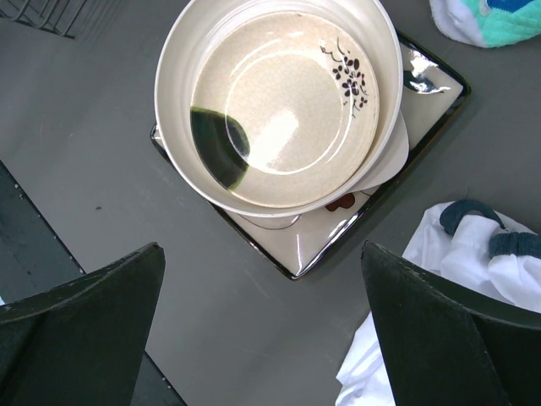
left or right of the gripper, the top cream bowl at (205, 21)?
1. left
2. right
1
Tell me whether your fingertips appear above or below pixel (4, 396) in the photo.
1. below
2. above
2
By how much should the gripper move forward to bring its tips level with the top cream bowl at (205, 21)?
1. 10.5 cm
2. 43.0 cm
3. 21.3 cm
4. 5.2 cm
3
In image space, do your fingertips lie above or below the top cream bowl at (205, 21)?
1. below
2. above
1
